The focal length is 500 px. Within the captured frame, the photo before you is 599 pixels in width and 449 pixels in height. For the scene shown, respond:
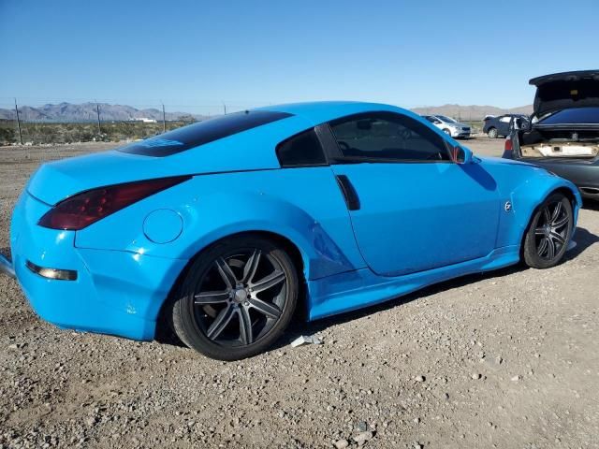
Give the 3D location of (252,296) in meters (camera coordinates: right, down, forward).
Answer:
(-0.26, 0.40, 2.78)

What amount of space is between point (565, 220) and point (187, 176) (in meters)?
3.44

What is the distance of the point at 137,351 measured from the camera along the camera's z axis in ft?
9.56

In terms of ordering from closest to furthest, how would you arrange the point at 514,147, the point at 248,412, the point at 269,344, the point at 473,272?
the point at 248,412 → the point at 269,344 → the point at 473,272 → the point at 514,147

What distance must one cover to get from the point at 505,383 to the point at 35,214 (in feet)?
8.35

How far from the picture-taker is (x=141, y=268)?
7.91ft

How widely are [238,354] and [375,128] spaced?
1.71 m

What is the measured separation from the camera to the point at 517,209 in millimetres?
3898

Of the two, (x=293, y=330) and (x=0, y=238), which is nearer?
(x=293, y=330)

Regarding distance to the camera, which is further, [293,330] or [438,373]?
[293,330]

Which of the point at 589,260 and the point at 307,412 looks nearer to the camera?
the point at 307,412

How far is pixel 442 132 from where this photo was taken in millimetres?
3611

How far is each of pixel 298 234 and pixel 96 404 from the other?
131 cm

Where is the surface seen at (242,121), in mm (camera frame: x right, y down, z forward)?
(-366, -669, 3234)

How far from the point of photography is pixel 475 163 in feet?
12.2

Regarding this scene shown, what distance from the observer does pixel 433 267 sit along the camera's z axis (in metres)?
3.49

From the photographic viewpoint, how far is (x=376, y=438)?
84.8 inches

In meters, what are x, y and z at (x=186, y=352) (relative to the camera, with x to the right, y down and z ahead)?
(-0.66, 0.74, 2.91)

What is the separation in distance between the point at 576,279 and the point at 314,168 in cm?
259

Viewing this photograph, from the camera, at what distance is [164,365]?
276cm

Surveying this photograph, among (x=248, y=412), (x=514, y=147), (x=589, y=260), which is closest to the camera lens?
(x=248, y=412)

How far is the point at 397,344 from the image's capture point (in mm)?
2988

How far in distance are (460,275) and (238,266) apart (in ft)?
5.88
